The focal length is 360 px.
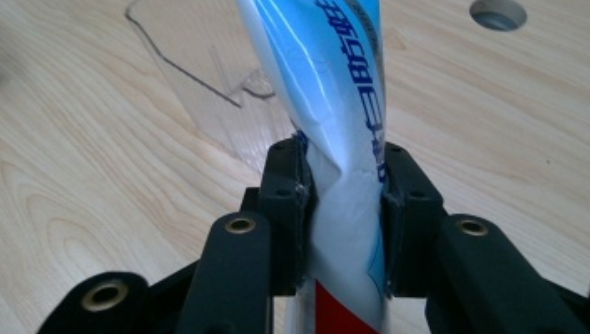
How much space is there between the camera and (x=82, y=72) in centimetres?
33.0

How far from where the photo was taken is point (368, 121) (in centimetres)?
8.0

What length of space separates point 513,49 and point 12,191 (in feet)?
1.351

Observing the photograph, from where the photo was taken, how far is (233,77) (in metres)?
0.288

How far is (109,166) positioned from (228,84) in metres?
0.109

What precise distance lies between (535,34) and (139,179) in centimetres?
34.8

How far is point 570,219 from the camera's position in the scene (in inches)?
8.79

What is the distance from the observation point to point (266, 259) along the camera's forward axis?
63mm

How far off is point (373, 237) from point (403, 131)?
0.656 ft

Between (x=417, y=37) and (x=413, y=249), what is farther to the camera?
(x=417, y=37)

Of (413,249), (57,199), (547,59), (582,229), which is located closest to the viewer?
(413,249)

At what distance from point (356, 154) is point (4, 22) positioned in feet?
1.506

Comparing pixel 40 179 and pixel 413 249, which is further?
pixel 40 179

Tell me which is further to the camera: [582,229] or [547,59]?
[547,59]

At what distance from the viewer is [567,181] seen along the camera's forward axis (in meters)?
0.236

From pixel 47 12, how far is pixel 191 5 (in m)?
0.257

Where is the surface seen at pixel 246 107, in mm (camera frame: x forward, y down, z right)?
(179, -29, -24)

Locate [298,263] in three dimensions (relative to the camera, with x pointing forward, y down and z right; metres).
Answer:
(0.081, 0.021, 0.001)

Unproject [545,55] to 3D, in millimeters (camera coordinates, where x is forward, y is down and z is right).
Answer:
(292, -92, 209)

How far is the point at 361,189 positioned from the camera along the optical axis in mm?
80

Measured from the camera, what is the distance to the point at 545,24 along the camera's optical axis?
310 millimetres

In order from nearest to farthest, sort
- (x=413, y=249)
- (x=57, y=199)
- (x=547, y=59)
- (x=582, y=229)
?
(x=413, y=249) < (x=582, y=229) < (x=57, y=199) < (x=547, y=59)

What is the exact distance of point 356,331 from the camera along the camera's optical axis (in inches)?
3.32
